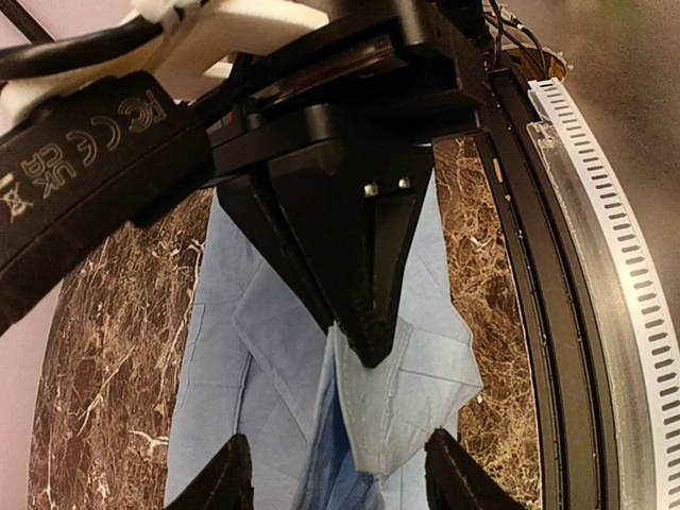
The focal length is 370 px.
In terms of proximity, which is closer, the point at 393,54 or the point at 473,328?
the point at 393,54

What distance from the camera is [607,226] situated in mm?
247

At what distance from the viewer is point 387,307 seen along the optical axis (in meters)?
0.123

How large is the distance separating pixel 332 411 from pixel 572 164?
314mm

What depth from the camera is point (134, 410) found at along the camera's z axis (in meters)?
0.354

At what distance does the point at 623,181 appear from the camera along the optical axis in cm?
25.5

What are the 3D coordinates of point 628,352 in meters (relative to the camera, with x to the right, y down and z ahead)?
(0.220, 0.071, 0.201)

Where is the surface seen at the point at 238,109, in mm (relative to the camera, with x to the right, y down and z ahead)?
(-26, -41, 94)

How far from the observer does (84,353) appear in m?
0.437

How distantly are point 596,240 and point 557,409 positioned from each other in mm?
140

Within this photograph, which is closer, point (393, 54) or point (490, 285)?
point (393, 54)

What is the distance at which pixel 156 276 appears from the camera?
0.438 metres

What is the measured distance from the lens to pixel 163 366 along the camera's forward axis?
367 mm

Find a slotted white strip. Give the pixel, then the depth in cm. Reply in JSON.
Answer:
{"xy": [619, 221], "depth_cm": 24.3}

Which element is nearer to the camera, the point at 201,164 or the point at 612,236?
the point at 201,164

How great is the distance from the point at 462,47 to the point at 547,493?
0.270 metres

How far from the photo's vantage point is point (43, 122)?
1.42 inches

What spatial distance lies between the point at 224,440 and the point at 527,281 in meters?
0.289
